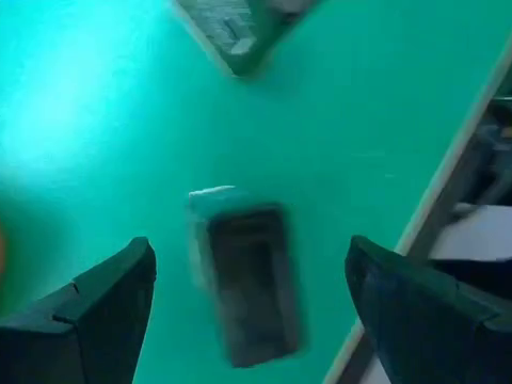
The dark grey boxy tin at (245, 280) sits 1.3 centimeters from the gripper's fingertips.
